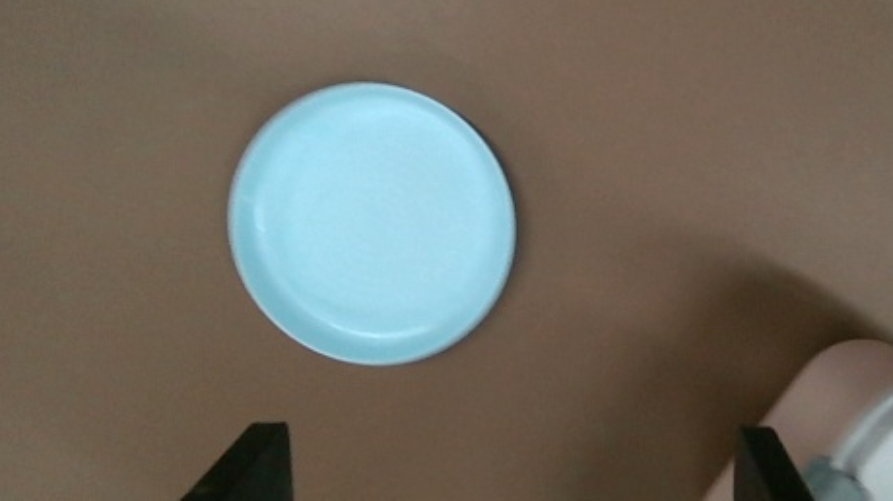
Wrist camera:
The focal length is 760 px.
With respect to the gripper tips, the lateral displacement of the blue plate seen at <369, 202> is 117 mm to the left.
